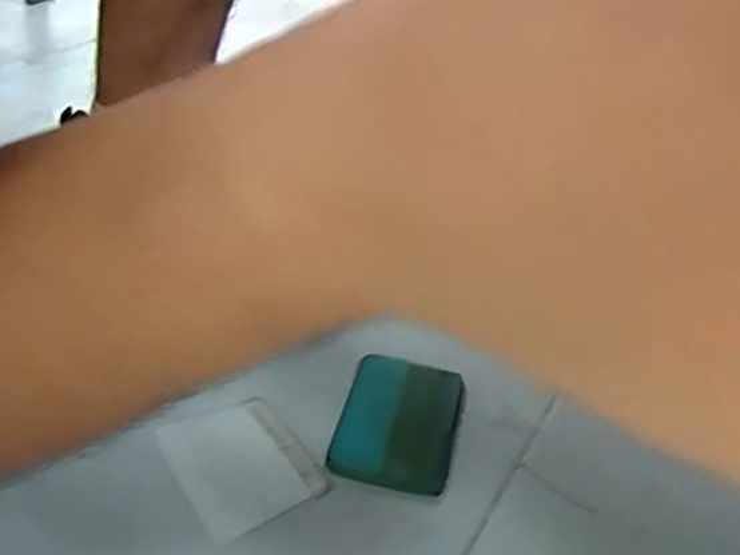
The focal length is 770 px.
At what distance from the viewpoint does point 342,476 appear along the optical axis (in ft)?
1.56

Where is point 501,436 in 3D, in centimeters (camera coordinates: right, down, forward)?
(9.0, 10.9, 52.9)

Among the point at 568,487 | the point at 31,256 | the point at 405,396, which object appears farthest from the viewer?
the point at 405,396

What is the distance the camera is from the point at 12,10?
145.5 cm

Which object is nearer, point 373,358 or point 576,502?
point 576,502

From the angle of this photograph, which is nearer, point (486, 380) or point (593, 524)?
point (593, 524)

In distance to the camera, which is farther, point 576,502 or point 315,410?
point 315,410

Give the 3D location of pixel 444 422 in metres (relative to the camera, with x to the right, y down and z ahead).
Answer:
(0.051, 0.100, 0.535)

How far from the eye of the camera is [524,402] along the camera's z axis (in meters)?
0.57

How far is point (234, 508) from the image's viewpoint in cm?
46.0

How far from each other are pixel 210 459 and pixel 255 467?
30 mm

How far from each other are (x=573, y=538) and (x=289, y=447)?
0.18 m

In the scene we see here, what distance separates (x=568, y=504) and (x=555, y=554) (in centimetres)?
4.4

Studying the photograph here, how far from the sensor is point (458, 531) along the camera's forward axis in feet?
1.47

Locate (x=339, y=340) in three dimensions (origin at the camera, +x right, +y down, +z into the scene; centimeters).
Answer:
(-2.4, 5.0, 61.4)

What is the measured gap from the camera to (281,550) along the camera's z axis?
442mm

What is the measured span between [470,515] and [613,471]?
109 mm

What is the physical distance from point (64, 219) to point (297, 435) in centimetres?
23.1

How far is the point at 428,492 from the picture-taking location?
0.47 metres

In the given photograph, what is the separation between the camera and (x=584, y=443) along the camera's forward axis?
526mm

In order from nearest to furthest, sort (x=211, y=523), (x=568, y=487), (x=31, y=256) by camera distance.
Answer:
(x=31, y=256), (x=211, y=523), (x=568, y=487)

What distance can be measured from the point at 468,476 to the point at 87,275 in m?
0.28

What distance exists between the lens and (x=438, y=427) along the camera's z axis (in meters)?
0.53
